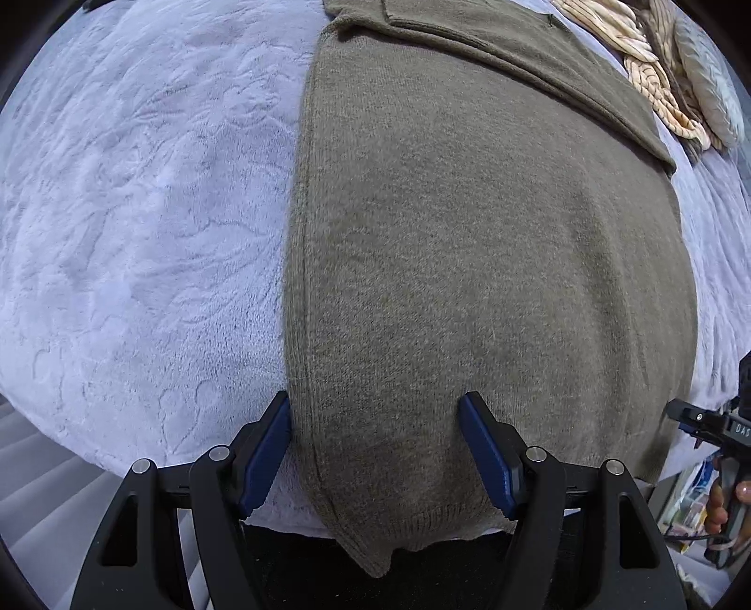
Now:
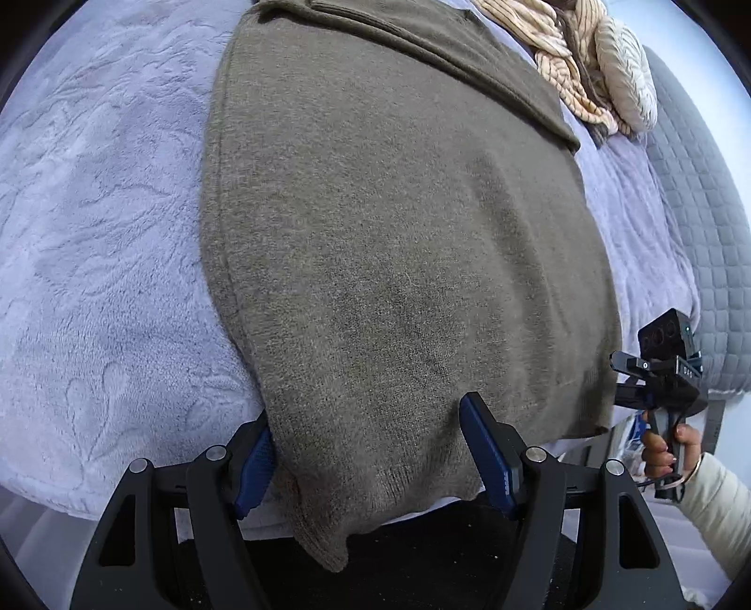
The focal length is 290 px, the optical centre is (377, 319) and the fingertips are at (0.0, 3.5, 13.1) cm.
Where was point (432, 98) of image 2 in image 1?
[527, 123]
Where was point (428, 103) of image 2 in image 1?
[523, 129]
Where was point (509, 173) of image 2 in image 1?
[606, 209]
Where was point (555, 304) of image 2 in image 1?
[638, 355]
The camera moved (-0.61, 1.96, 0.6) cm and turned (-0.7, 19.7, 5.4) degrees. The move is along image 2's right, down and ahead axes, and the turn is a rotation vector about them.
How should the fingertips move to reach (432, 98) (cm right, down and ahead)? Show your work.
Match in image 1: (527, 123)
Lens distortion: too large to triangulate
Estimated depth ≈ 16.4 cm
Right of the camera ≈ 4.0 cm
Down from the camera ≈ -16.2 cm
From the fingertips = (right, down, depth) - fingertips = (4.0, -16.2, 16.4) - (0.0, 3.5, 13.1) = (4.0, -19.7, 3.3) cm
Between the fingers? no
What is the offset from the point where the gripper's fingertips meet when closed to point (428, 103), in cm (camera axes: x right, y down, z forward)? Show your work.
Match in image 1: (523, 129)
Lens distortion: too large to triangulate
Estimated depth ≈ 16.1 cm
Right of the camera ≈ 3.6 cm
Down from the camera ≈ -15.3 cm
From the fingertips = (right, down, depth) - fingertips = (3.6, -15.3, 16.1) - (0.0, 3.5, 13.1) = (3.6, -18.8, 3.0) cm
Between the fingers? no
